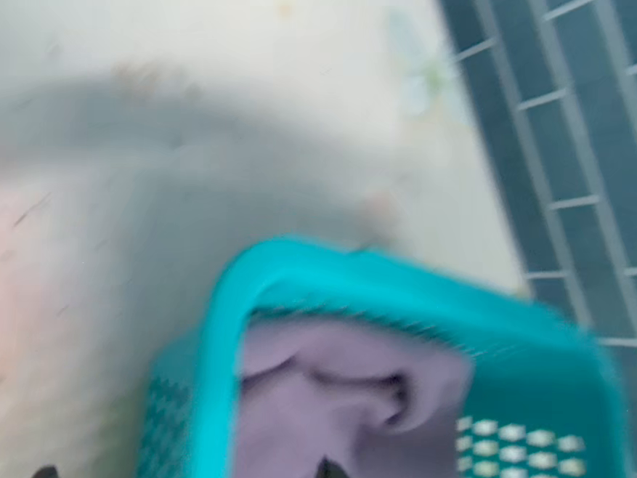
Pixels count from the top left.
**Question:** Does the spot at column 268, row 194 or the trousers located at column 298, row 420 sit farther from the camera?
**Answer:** Probably the spot at column 268, row 194.

